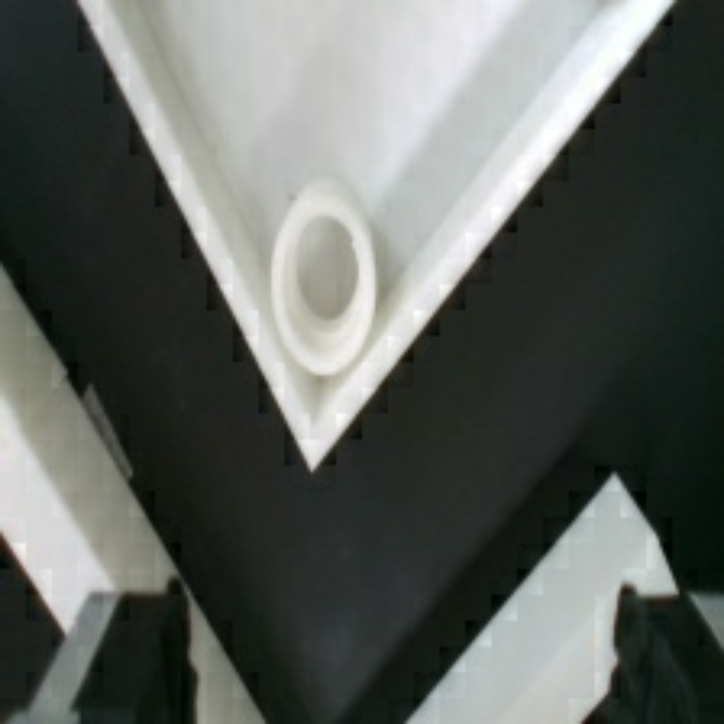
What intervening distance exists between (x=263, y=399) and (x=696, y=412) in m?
0.174

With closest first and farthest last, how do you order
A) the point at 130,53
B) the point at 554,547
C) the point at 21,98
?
1. the point at 130,53
2. the point at 21,98
3. the point at 554,547

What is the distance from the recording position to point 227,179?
185mm

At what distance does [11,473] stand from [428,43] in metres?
0.162

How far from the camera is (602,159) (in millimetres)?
189

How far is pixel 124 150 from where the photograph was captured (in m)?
0.181

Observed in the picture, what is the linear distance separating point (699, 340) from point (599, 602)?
0.073 m

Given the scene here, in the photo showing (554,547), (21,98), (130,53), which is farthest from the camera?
(554,547)

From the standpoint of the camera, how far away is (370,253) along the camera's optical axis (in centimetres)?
17.2

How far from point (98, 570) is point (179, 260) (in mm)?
66

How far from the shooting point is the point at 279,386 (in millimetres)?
172

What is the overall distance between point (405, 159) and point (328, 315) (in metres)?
0.043

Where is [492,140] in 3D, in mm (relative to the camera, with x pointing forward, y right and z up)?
(189, 46, 45)

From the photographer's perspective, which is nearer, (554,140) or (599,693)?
(554,140)

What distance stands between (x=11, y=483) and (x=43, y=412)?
0.052 feet

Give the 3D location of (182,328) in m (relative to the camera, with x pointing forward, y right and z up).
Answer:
(0.192, -0.069, 0.006)

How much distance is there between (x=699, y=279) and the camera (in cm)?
19.8

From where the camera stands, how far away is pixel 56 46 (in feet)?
0.572

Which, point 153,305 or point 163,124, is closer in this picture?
point 163,124

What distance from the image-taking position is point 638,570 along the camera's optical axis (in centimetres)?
18.6

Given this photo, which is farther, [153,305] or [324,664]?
[324,664]

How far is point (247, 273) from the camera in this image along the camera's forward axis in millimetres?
172

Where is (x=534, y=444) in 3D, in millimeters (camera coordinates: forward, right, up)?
(206, 68, -20)
